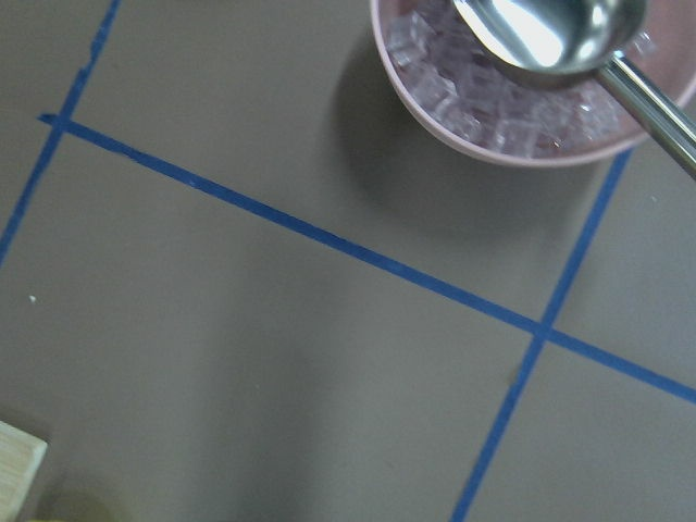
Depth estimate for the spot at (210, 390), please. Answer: I'd say 15.1 inches.
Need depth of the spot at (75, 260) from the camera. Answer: That's 15.2 inches.
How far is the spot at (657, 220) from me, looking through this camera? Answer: About 14.9 inches.
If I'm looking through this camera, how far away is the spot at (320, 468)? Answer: 15.0 inches from the camera.
